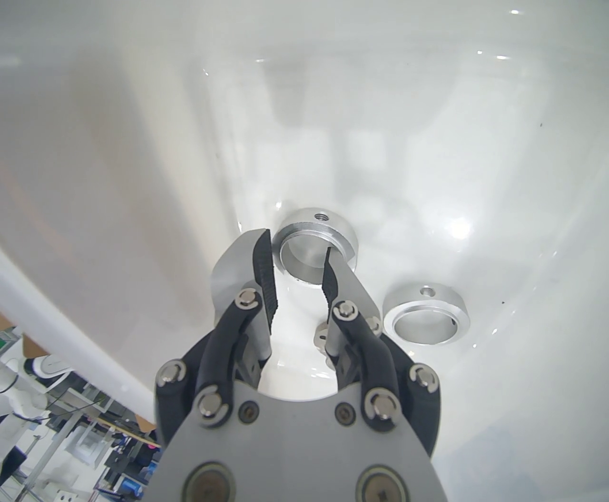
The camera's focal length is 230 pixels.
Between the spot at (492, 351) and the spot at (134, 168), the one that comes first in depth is the spot at (134, 168).
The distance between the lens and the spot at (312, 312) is 7.2 in.
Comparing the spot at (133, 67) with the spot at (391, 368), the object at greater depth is the spot at (133, 67).
